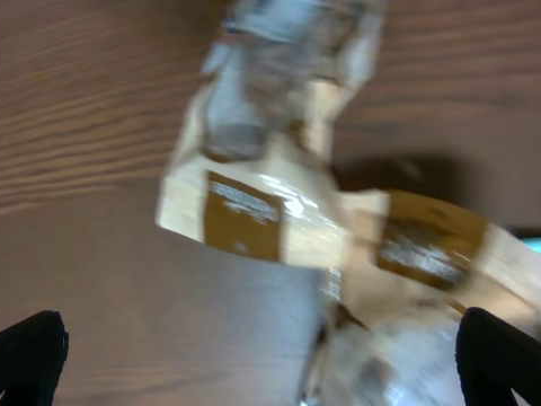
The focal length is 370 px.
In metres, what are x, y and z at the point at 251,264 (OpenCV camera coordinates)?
(-0.016, 0.052, 0.308)

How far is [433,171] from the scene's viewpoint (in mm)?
288

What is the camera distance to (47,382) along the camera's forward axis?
0.280ft

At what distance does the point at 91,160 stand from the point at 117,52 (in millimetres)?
92

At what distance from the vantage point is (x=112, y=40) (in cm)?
28.5

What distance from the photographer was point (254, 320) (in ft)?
1.036

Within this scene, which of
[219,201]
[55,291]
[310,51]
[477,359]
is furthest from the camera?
[55,291]

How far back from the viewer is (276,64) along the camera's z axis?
24.3 cm

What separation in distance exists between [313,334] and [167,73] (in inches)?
9.73

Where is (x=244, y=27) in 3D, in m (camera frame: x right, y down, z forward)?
(-0.019, -0.122, 0.254)

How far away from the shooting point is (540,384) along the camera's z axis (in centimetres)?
7.0

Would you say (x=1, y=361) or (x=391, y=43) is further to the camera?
(x=391, y=43)

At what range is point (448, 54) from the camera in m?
0.274

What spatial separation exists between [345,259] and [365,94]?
0.415 ft

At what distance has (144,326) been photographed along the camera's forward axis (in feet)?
1.060

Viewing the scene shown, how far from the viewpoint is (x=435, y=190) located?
0.289 m

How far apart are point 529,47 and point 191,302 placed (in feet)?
1.054

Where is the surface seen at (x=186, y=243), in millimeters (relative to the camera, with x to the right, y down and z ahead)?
(-72, 34, 308)

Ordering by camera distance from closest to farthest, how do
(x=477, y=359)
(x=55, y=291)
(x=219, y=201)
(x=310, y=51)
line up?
1. (x=477, y=359)
2. (x=310, y=51)
3. (x=219, y=201)
4. (x=55, y=291)

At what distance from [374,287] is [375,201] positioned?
6.3 cm

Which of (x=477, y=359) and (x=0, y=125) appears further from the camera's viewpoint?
(x=0, y=125)

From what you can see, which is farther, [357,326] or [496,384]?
[357,326]

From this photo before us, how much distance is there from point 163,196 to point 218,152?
7.2 centimetres
